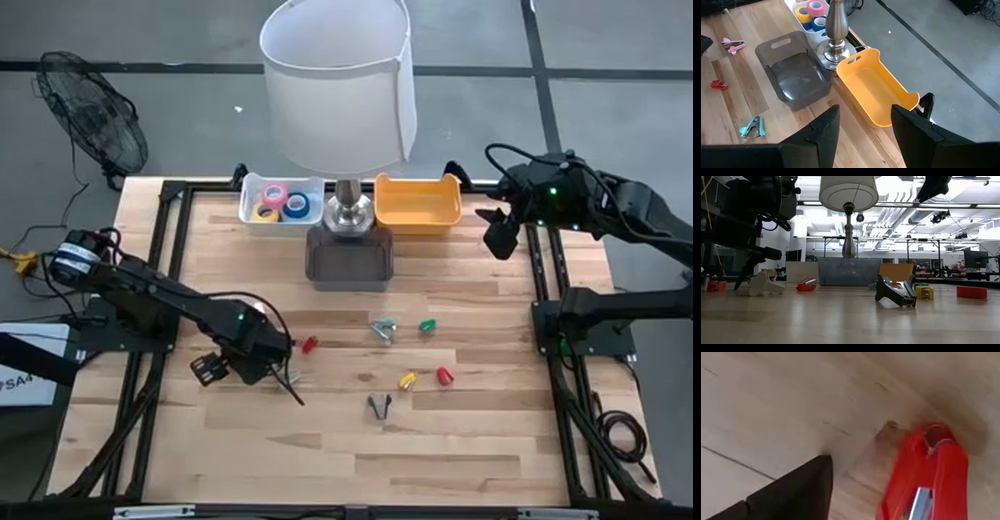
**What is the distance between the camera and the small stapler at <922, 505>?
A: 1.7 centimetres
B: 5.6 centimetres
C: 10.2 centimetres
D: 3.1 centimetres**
C

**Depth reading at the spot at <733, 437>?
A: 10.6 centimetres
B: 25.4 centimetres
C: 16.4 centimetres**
A

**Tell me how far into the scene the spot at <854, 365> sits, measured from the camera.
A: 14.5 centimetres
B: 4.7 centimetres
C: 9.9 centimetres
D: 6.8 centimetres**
C

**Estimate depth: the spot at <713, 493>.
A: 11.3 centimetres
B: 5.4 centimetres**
A

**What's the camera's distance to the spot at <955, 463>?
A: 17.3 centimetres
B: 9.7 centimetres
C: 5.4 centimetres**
B

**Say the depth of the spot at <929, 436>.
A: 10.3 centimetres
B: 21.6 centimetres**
A

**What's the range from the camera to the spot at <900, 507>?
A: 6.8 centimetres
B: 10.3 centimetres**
B

